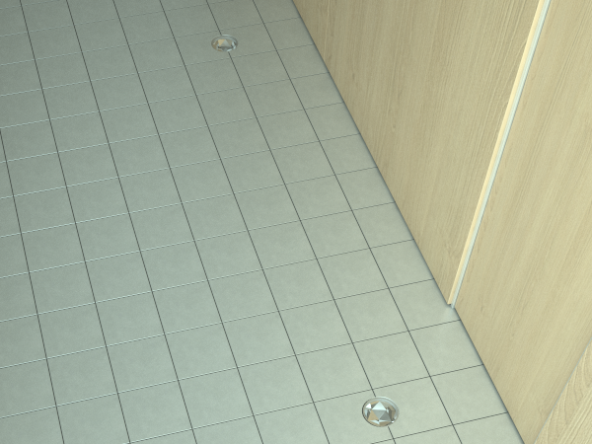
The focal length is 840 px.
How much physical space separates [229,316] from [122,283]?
65 cm

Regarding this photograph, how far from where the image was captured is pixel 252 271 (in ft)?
16.4

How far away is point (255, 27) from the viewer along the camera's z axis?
6717mm

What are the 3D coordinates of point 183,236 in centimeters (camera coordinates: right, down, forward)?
(-66, 8, 518)

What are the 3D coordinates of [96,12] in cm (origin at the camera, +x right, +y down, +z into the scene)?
(-143, -140, 678)

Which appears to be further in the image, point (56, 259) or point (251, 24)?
point (251, 24)

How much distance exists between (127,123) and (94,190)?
643 mm

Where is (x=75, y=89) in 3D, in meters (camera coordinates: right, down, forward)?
(-1.47, -0.83, 6.14)

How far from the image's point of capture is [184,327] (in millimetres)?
4660

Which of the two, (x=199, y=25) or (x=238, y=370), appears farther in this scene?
(x=199, y=25)

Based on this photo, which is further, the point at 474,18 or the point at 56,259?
the point at 56,259

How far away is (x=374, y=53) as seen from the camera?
217 inches

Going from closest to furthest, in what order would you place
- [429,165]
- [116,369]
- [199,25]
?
[116,369], [429,165], [199,25]

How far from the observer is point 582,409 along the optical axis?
3603mm

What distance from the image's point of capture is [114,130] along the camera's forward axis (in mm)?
5844

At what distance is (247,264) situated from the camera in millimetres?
5026

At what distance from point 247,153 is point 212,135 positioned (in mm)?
276

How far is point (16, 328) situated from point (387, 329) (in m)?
2.03

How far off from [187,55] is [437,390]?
3.16 m

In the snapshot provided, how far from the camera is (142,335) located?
4.60m

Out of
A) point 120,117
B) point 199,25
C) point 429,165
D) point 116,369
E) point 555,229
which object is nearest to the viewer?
point 555,229

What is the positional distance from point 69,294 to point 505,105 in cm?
243

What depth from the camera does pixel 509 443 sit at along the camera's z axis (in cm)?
419
